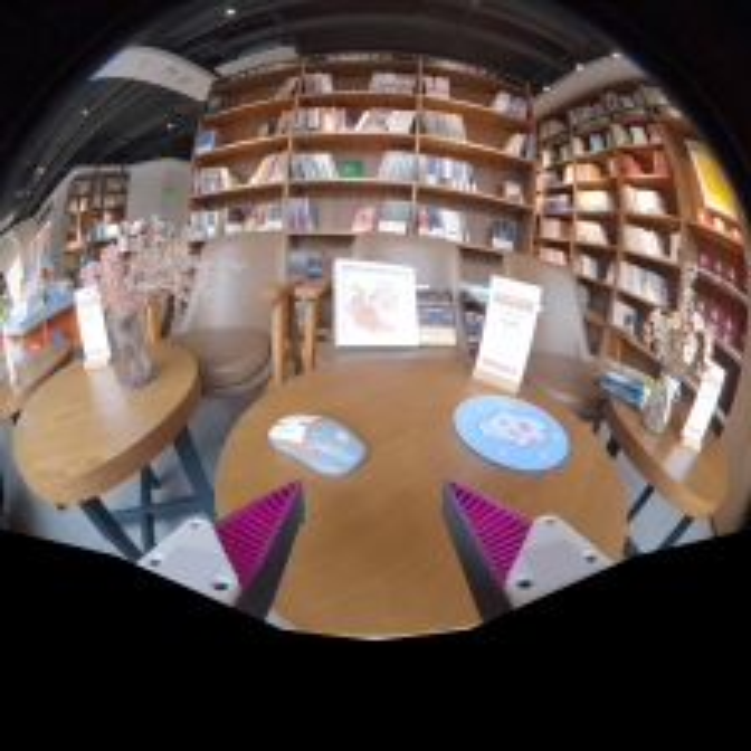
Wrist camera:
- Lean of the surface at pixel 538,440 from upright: 89°
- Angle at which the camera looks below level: 27°
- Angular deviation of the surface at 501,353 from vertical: 0°
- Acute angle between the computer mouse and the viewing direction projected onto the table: 68°
